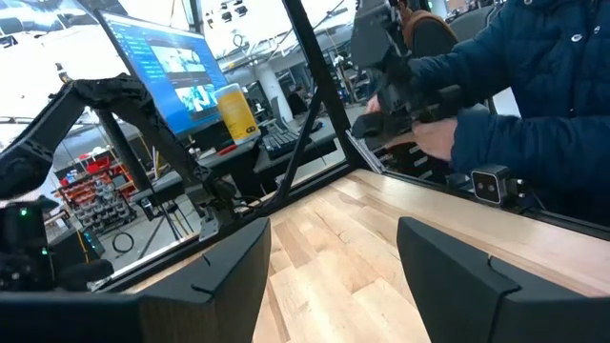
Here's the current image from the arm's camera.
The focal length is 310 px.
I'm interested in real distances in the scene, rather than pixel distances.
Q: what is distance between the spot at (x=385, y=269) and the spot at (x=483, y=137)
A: I get 8.8 in.
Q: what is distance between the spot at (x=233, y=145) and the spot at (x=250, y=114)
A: I get 5.3 in.
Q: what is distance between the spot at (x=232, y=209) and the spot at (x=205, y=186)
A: I get 3.6 in.
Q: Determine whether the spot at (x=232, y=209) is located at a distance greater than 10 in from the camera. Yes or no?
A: yes
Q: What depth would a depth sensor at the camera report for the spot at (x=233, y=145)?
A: It's roughly 46.0 in from the lens.
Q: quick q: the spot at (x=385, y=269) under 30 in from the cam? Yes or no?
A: yes
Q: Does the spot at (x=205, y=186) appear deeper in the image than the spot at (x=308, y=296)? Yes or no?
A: yes
